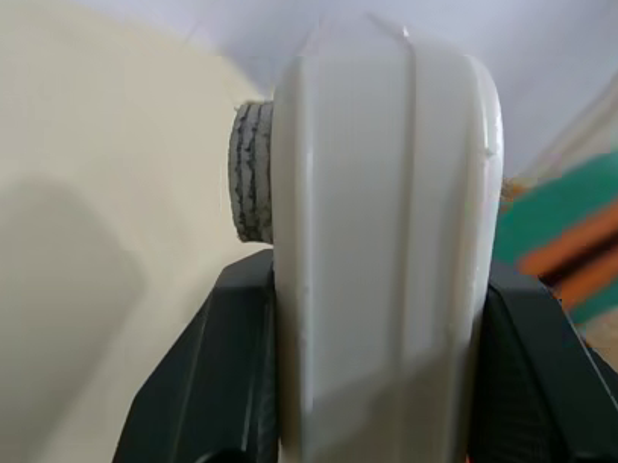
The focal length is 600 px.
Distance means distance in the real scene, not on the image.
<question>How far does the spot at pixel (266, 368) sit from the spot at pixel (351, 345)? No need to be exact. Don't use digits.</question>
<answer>One centimetre.</answer>
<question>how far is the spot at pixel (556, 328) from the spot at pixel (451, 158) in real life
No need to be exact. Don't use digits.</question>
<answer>Two centimetres.</answer>
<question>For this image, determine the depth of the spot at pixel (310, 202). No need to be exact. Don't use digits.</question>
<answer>Seven centimetres.</answer>
